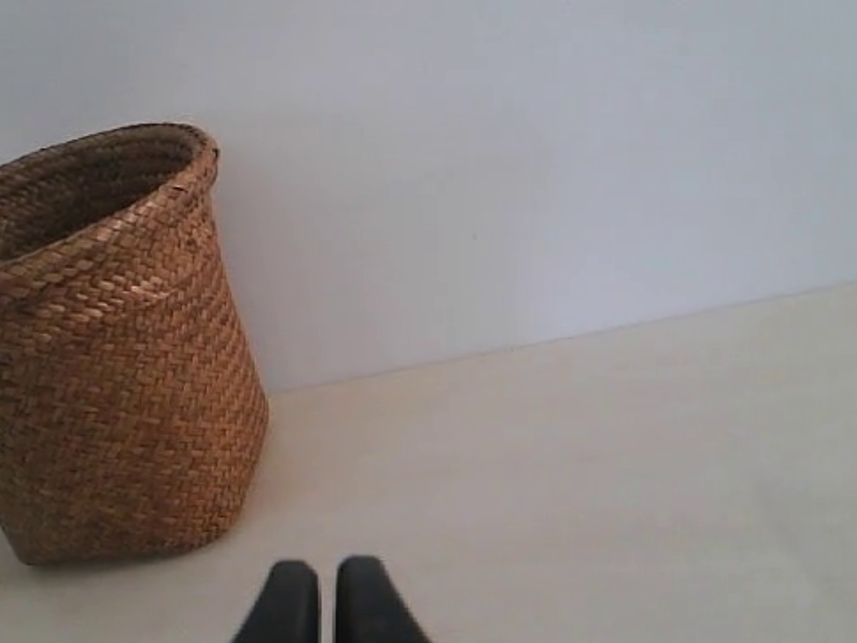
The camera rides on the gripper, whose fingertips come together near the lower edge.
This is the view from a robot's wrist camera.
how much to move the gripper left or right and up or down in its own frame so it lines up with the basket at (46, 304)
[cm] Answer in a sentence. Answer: To line the gripper up with the basket at (46, 304) in its own frame, it should move 14.8 cm to the left and 4.9 cm down.
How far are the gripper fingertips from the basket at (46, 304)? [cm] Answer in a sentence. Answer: From the fingertips, the distance to the basket at (46, 304) comes to 39.0 cm.
